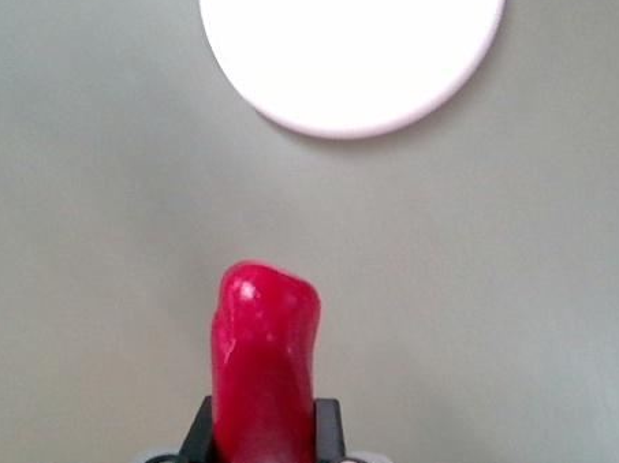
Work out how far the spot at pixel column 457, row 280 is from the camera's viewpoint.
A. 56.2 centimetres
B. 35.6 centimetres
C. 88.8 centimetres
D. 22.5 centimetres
B
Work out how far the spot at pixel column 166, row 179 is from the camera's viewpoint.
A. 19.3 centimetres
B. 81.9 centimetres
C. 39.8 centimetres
C
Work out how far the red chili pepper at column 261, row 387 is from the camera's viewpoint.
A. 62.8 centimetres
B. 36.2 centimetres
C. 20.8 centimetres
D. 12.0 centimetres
D
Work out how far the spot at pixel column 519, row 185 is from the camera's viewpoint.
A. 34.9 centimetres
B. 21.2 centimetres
A
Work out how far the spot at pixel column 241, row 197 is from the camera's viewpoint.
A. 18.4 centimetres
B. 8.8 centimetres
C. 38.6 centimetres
C
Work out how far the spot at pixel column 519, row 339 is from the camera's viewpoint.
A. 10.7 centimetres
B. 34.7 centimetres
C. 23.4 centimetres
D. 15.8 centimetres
B
